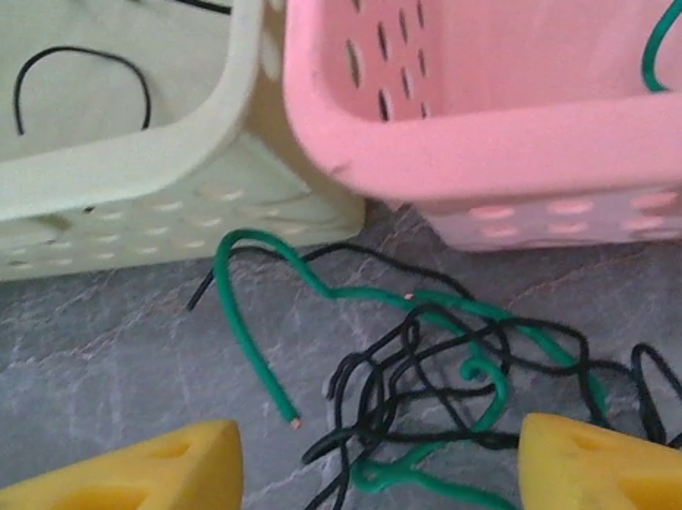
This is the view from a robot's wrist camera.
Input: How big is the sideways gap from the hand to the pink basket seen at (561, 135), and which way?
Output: 20 millimeters right
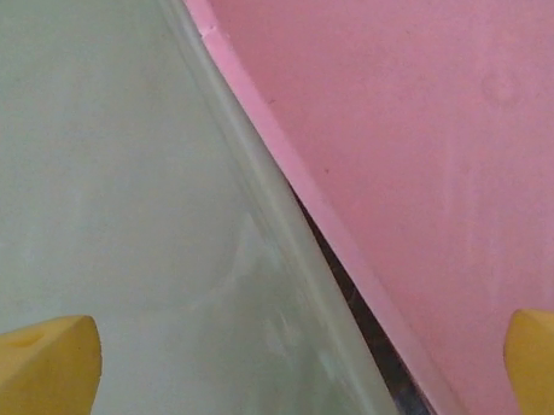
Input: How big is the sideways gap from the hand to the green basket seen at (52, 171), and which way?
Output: 99 millimeters left
